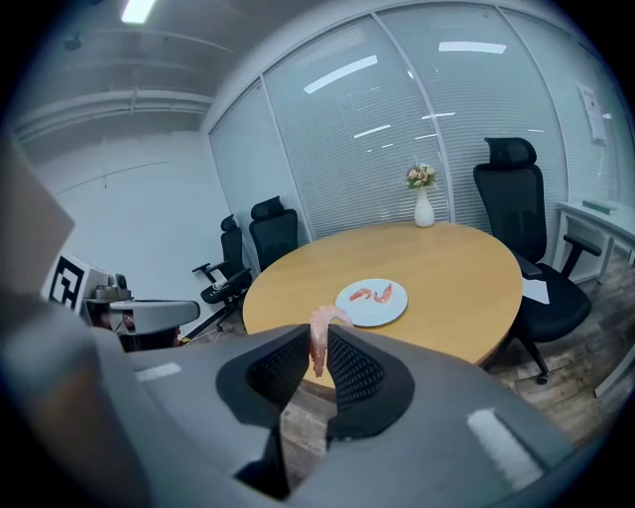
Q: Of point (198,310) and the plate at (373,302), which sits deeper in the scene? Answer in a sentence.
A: When point (198,310) and the plate at (373,302) are compared by camera distance, the farther is the plate at (373,302).
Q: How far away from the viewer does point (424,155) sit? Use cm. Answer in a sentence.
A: Measured from the camera, point (424,155) is 68.3 cm away.
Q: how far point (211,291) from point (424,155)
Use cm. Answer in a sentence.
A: In the real scene, point (211,291) and point (424,155) are separated by 217.2 cm, point to point.
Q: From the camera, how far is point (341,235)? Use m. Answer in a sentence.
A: Point (341,235) is at a depth of 0.952 m.
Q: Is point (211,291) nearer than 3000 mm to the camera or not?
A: Yes.
